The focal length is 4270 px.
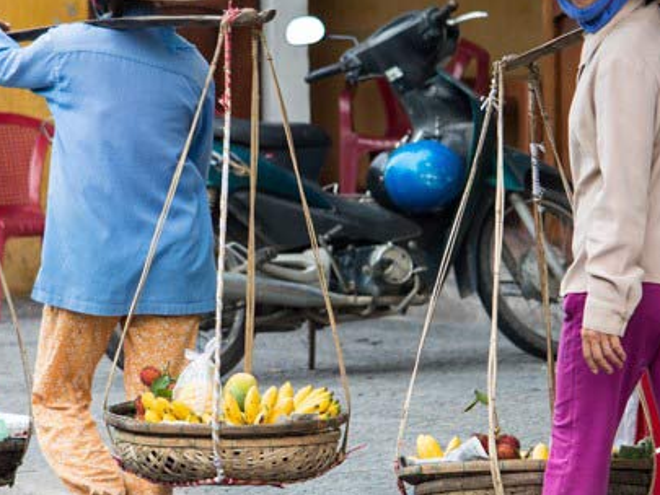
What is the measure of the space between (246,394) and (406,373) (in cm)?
792

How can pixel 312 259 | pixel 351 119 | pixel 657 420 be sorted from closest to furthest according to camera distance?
pixel 657 420 → pixel 312 259 → pixel 351 119

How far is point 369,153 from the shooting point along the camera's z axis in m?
24.5

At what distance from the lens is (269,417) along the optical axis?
10.9 meters

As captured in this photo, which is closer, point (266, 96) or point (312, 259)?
point (312, 259)

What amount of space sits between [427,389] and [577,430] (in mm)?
7974

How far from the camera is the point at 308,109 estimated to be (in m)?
24.5

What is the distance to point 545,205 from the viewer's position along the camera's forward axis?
18884 millimetres

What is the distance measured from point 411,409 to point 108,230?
5514 millimetres

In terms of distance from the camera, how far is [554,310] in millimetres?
20384

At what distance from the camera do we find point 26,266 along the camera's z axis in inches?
928

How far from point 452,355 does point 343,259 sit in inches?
65.9

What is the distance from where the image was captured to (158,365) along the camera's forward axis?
38.2ft

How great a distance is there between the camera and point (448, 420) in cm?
1630

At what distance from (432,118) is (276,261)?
98 centimetres

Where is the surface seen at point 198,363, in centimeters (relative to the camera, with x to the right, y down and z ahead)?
(-34, 30, 1103)

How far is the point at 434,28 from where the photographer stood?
18.5 m

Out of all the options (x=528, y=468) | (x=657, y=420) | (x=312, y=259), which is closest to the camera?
(x=528, y=468)

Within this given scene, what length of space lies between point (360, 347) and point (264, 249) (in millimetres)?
2623

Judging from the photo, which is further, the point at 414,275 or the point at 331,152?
the point at 331,152

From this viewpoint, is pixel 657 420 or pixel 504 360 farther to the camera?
pixel 504 360

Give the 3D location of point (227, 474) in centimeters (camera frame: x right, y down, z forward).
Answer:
(-25, 56, 1052)

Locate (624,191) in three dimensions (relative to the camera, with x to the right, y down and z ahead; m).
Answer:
(0.66, -0.13, 9.53)
